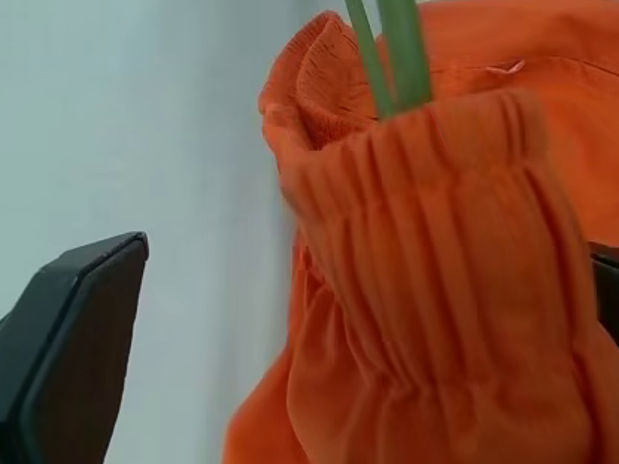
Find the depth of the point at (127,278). 92 mm.
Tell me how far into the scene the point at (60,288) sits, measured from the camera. 76 mm.
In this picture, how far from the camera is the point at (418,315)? 75 mm.
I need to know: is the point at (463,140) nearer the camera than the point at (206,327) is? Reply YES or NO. YES.
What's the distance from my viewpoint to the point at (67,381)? 69 mm.
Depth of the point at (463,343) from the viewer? 75 mm.
